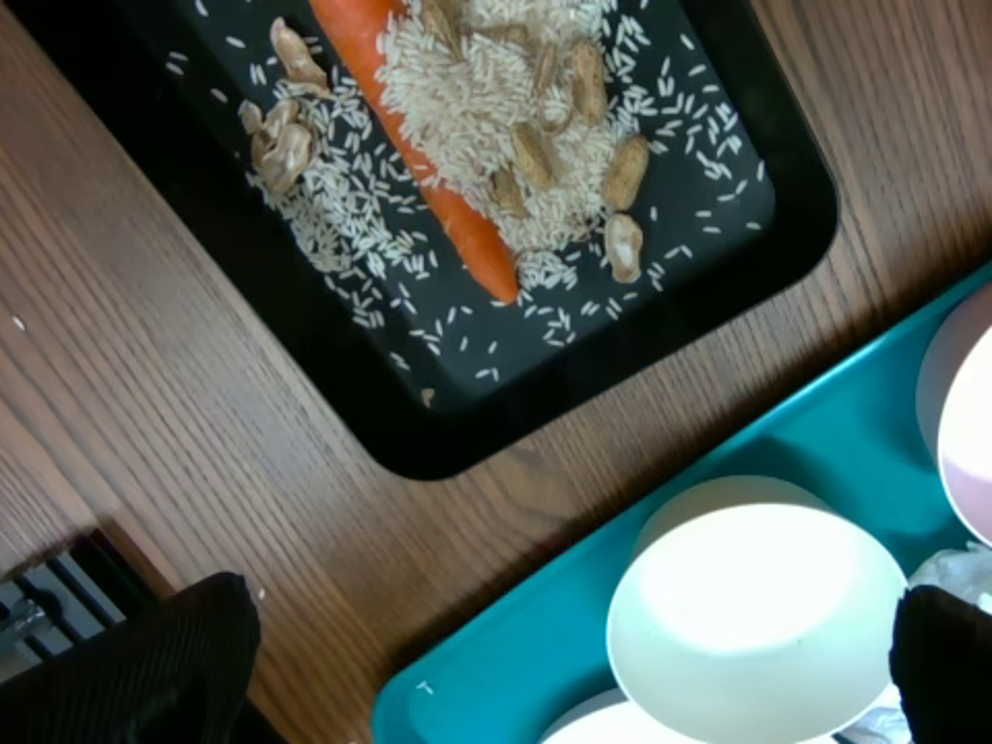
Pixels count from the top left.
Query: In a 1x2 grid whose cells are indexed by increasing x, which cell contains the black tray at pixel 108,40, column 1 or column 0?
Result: column 0
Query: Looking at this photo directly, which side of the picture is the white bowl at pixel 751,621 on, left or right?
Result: right
